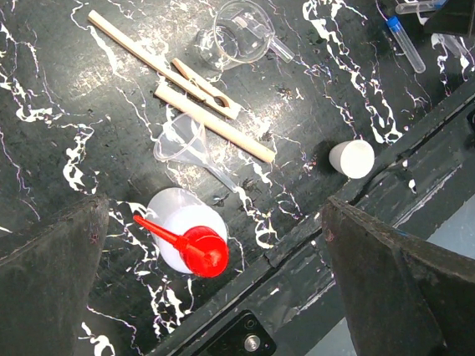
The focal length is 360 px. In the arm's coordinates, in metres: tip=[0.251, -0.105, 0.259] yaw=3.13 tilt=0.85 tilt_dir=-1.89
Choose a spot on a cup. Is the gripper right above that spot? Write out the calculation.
Cup: at (352, 155)
Going straight down, the gripper lands at: (139, 159)
Error right in the picture ~ 0.237 m
Error up in the picture ~ 0.002 m
Picture right, in the arm's axes = (cos(yaw), sin(yaw)) = (cos(3.13), sin(3.13)) = (-1.000, 0.012)
Picture up, in the arm's axes = (-sin(yaw), cos(yaw)) = (-0.012, -1.000)
Move = error right * picture right + error up * picture up = 0.237 * (-1.000, 0.012) + 0.002 * (-0.012, -1.000) = (-0.237, 0.001) m
Target = tip + move = (0.251, -0.105) + (-0.237, 0.001) = (0.014, -0.104) m
Distance to move = sqrt((-0.237)**2 + 0.001**2) = 0.237 m
Lined up (within 0.02 m)? 0.237 >= 0.02, so no
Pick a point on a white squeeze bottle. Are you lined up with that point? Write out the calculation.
White squeeze bottle: at (187, 226)
Going straight down, the gripper lands at: (139, 159)
Error right in the picture ~ 0.024 m
Error up in the picture ~ -0.047 m
Picture right, in the arm's axes = (cos(yaw), sin(yaw)) = (cos(3.13), sin(3.13)) = (-1.000, 0.012)
Picture up, in the arm's axes = (-sin(yaw), cos(yaw)) = (-0.012, -1.000)
Move = error right * picture right + error up * picture up = 0.024 * (-1.000, 0.012) + (-0.047) * (-0.012, -1.000) = (-0.023, 0.047) m
Target = tip + move = (0.251, -0.105) + (-0.023, 0.047) = (0.228, -0.058) m
Distance to move = sqrt((-0.023)**2 + 0.047**2) = 0.052 m
Lined up (within 0.02 m)? 0.052 >= 0.02, so no
